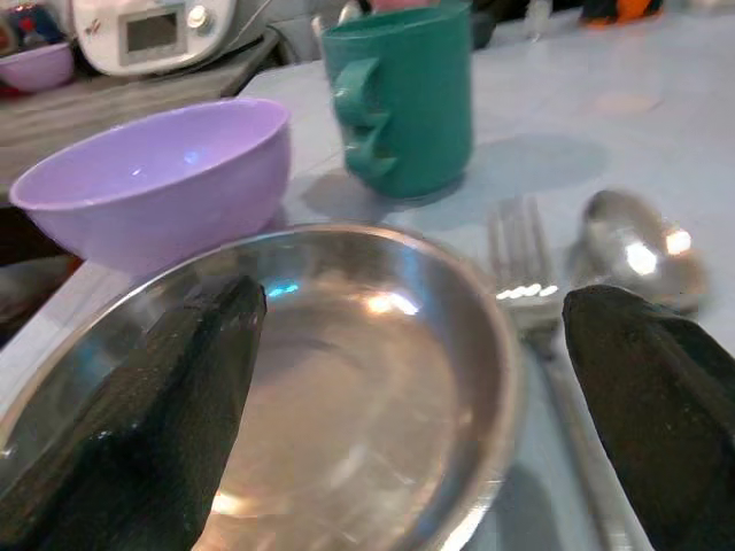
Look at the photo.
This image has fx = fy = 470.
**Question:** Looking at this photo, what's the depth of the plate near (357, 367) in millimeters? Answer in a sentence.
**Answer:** The plate near (357, 367) sits about 173 millimeters away.

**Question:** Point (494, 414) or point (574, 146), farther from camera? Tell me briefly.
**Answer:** Looks like point (574, 146).

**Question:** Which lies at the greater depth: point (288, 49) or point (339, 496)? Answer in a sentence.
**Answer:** Point (288, 49) is further away.

